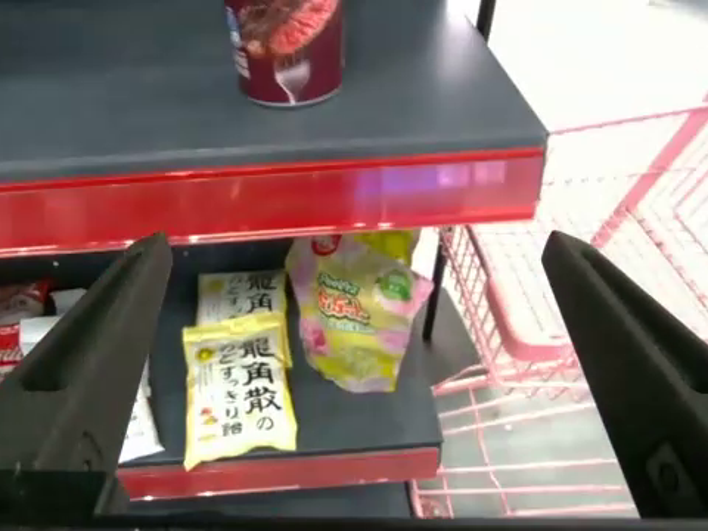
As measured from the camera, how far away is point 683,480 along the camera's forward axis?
7.8 cm

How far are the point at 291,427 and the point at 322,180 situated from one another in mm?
435

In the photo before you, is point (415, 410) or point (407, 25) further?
point (415, 410)

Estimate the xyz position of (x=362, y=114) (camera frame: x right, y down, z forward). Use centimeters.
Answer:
(0.4, -9.2, 29.5)

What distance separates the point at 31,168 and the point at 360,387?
530 mm

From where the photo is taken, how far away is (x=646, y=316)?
9.6 cm

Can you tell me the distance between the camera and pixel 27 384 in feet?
0.249

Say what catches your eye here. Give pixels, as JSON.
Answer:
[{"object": "pink wire cart", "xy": [673, 221]}]

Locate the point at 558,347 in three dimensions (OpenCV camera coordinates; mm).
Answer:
(211, 85, 518)

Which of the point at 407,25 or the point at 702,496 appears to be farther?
the point at 407,25

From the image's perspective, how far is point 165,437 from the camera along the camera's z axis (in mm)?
602

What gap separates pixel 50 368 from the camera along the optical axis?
0.080 meters

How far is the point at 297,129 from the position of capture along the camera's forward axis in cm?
28.2

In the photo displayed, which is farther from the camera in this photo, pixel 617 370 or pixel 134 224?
pixel 134 224

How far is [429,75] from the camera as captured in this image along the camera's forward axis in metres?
0.329

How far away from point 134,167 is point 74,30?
232mm

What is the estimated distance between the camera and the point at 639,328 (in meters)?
0.093

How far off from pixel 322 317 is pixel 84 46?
0.408 meters
